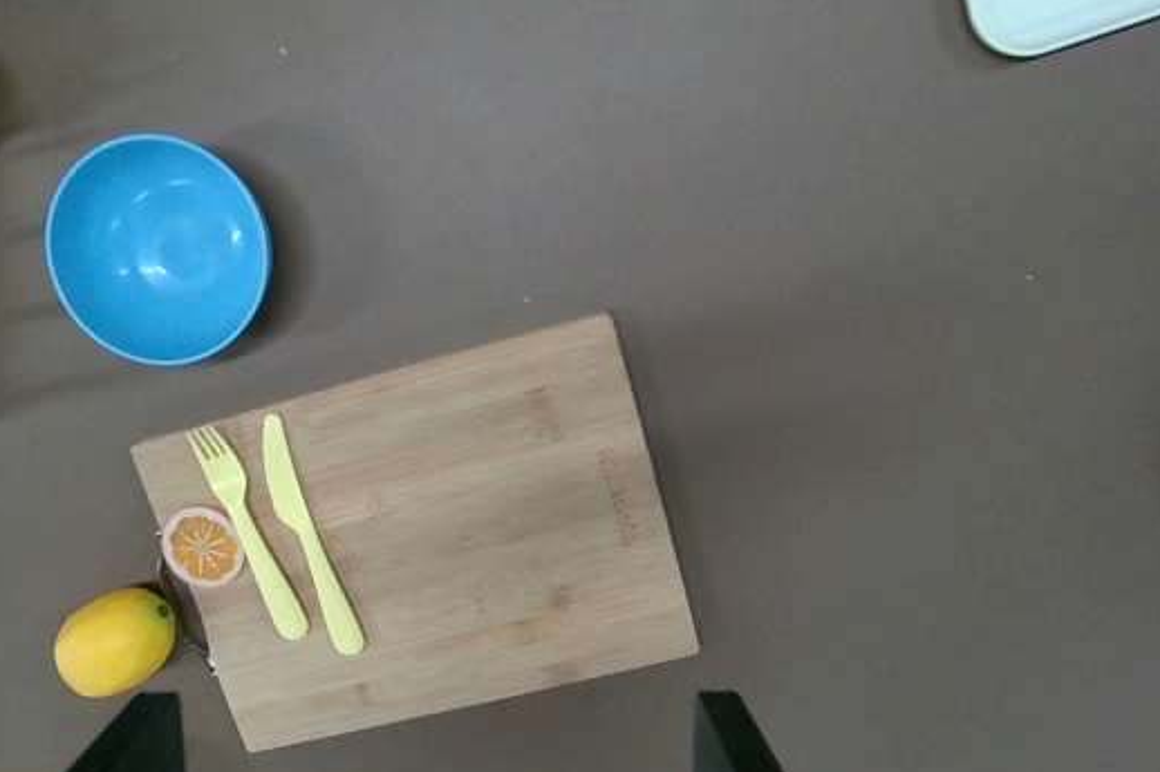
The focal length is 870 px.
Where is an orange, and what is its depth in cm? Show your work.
Pixel: (202, 551)
Edge pixels: (202, 506), (202, 585)
Size in pixels = 585 - 506 = 79 px
Physical size ≈ 5.5 cm
Depth = focal length × physical size / size in pixels = 870 × 5.5 / 79 = 60.6 cm
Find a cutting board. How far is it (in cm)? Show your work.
Pixel: (480, 486)
Edge pixels: (199, 603), (655, 481)
Size in pixels = √((655 - 199)² + (603 - 481)²) = 472 px
Physical size ≈ 32.0 cm
Depth = focal length × physical size / size in pixels = 870 × 32.0 / 472 = 59.0 cm
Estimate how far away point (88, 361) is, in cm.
58.1
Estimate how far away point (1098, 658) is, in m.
0.570
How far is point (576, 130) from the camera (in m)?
0.528
